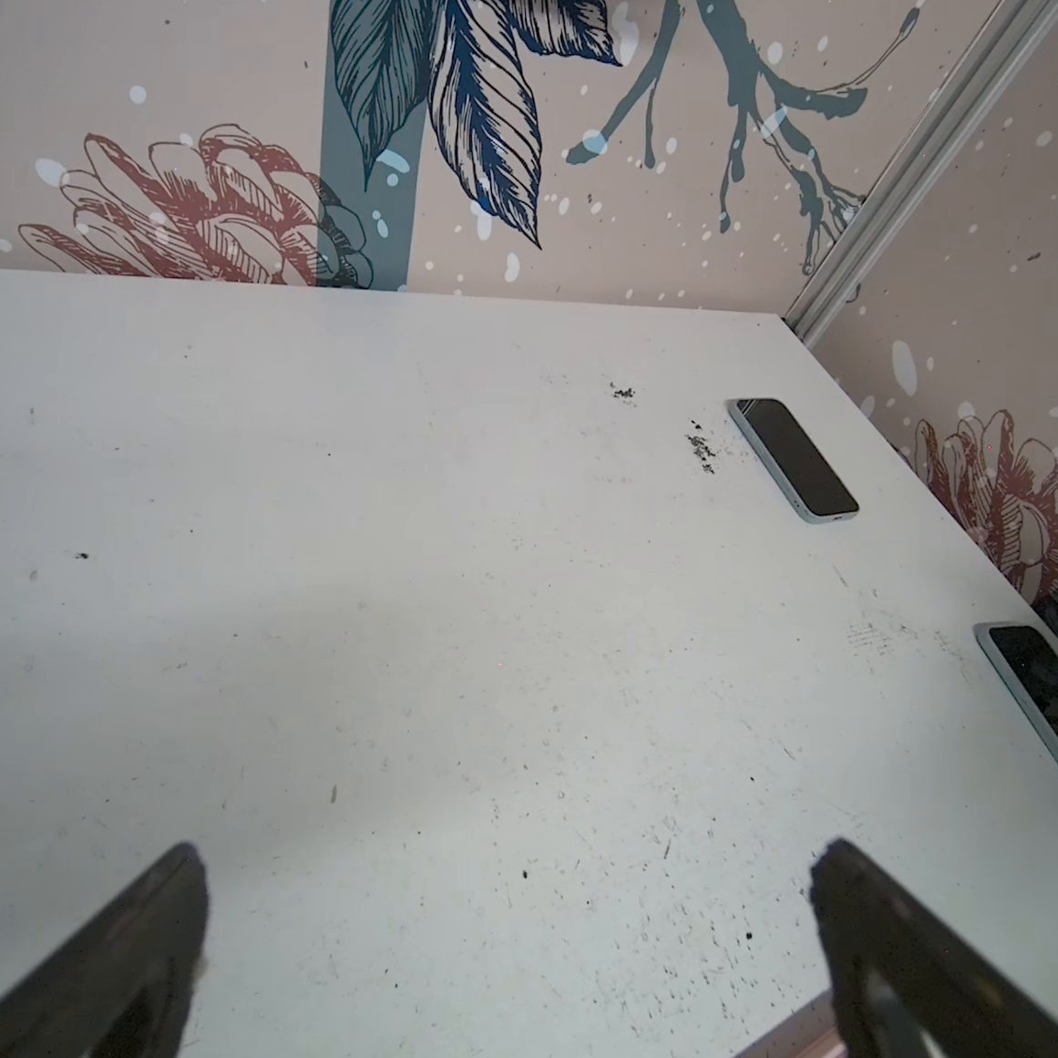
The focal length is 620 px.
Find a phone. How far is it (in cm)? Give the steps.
Location: (816, 493)
Endpoints: (747, 399), (836, 520)
Apparent size = sqrt((836 - 747)^2 + (520 - 399)^2) = 150 px
Physical size: about 14.8 cm
Distance from the camera = focal length * physical size / apparent size = 620 * 14.8 / 150 = 61.2 cm
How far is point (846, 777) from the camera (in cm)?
41.7
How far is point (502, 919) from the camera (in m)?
0.304
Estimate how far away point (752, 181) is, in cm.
68.1
